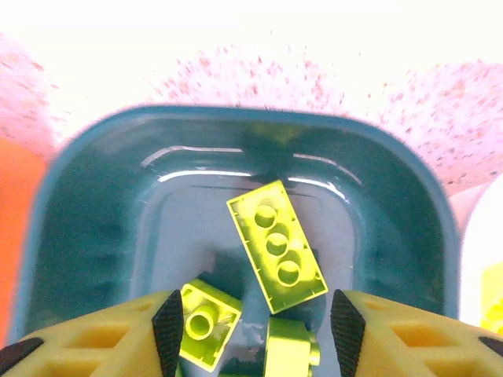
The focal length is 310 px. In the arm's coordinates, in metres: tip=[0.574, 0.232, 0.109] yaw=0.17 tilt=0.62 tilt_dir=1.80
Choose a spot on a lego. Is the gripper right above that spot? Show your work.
Lego: pixel (273, 237)
Spot straight below the gripper: (262, 277)
Gap right in the picture ≈ 0.007 m
Gap up in the picture ≈ 0.021 m
Picture right, in the arm's axes = (cos(yaw), sin(yaw)) = (cos(0.17), sin(0.17)) = (0.986, 0.169)
Picture up, in the arm's axes = (-sin(yaw), cos(yaw)) = (-0.169, 0.986)
Move = gap right · picture right + gap up · picture up = 0.007 · (0.986, 0.169) + 0.021 · (-0.169, 0.986) = (0.003, 0.022) m
Target = tip + move = (0.574, 0.232) + (0.003, 0.022) = (0.577, 0.254) m
Length of the move = √(0.003² + 0.022²) = 0.022 m
Lined up (within 0.02 m)? 0.022 ≥ 0.02, so no
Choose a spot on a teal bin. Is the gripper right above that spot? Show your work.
Teal bin: pixel (131, 220)
Spot straight below the gripper: (262, 277)
Gap right in the picture ≈ -0.077 m
Gap up in the picture ≈ 0.031 m
Picture right, in the arm's axes = (cos(yaw), sin(yaw)) = (cos(0.17), sin(0.17)) = (0.986, 0.169)
Picture up, in the arm's axes = (-sin(yaw), cos(yaw)) = (-0.169, 0.986)
Move = gap right · picture right + gap up · picture up = -0.077 · (0.986, 0.169) + 0.031 · (-0.169, 0.986) = (-0.081, 0.018) m
Target = tip + move = (0.574, 0.232) + (-0.081, 0.018) = (0.493, 0.250) m
Length of the move = √((-0.081)² + 0.018²) = 0.083 m
Lined up (within 0.02 m)? 0.083 ≥ 0.02, so no
